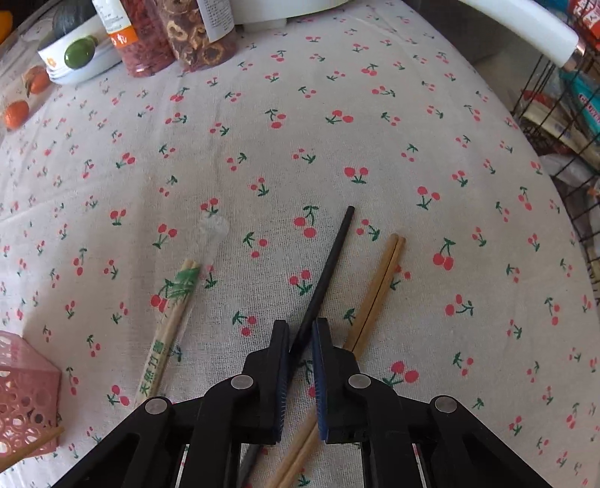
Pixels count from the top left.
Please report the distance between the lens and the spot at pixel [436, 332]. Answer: I'd estimate 12.2cm.
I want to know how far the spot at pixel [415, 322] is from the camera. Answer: Looks like 12.5cm.
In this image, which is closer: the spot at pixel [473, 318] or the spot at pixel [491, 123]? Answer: It's the spot at pixel [473, 318].
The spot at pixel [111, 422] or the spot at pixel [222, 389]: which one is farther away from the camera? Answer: The spot at pixel [111, 422] is more distant.
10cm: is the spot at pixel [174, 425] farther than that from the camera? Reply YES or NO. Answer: NO
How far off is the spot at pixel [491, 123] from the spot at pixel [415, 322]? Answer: ~17.4cm
